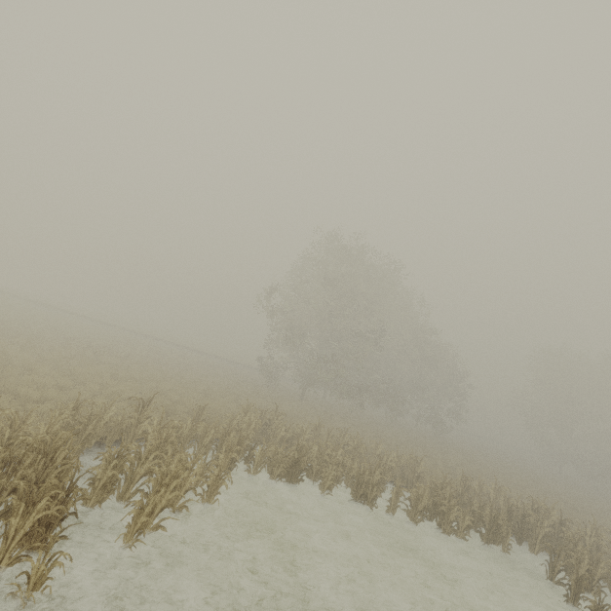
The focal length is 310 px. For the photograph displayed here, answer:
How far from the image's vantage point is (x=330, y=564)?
8932 mm

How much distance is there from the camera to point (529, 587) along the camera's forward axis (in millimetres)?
11028

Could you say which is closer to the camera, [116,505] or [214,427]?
[116,505]

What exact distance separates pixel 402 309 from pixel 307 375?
13284 millimetres

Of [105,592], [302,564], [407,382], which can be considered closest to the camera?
[105,592]

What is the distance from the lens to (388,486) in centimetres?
1583

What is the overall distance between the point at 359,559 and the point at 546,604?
680 cm

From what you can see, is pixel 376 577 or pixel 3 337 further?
pixel 3 337

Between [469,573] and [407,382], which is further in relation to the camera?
[407,382]

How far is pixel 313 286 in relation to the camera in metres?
33.1

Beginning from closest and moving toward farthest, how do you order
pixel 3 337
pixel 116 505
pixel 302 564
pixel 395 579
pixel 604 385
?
1. pixel 116 505
2. pixel 302 564
3. pixel 395 579
4. pixel 3 337
5. pixel 604 385

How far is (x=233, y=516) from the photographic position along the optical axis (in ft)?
31.2

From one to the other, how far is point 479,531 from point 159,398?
15.3 meters

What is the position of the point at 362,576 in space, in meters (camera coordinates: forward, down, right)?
(8.89, 7.81, 1.65)

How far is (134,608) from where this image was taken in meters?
5.70

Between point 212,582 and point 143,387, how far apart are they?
40.7 feet

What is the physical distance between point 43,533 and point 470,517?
46.0 ft

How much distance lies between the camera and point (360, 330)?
27.4 meters

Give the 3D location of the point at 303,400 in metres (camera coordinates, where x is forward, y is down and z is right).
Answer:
(30.29, 9.27, -0.19)
